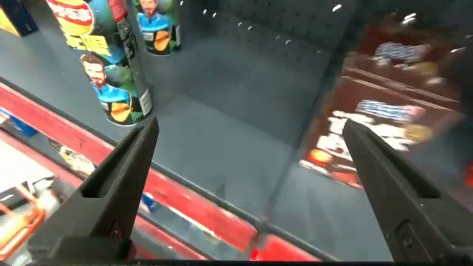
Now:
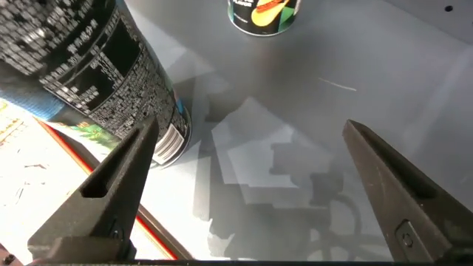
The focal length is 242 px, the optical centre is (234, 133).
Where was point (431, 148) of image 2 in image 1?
[257, 83]
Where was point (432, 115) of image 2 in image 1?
[257, 71]
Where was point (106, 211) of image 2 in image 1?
on the gripper
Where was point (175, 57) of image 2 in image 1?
hidden
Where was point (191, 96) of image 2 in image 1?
hidden
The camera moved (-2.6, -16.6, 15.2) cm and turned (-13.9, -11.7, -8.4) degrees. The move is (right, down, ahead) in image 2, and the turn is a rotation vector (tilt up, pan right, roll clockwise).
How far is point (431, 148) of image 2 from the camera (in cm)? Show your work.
Same point in image 1: (257, 83)
Lens distortion: small
Without the rotation = (257, 83) rotated by (13.9, 11.7, 8.4) degrees = (326, 22)
Shift in y = 22 − 148 = -126 px
Pixels from centre = 22 − 133 = -111 px
Depth = (focal length × move down − pixels from centre × move ahead) ÷ shift = (242 × (-16.6) − (-111) × 15.2) ÷ (-126) = (-4017.2 − (-1687.2)) ÷ (-126) = -2330 ÷ (-126) = 18.5 cm
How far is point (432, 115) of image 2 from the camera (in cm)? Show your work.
Same point in image 1: (257, 71)
Lens distortion: small
Without the rotation = (257, 71) rotated by (13.9, 11.7, 8.4) degrees = (329, 7)
Shift in y = 7 − 115 = -108 px
Pixels from centre = 7 − 133 = -126 px
Depth = (focal length × move down − pixels from centre × move ahead) ÷ shift = (242 × (-16.6) − (-126) × 15.2) ÷ (-108) = (-4017.2 − (-1915.2)) ÷ (-108) = -2102 ÷ (-108) = 19.5 cm
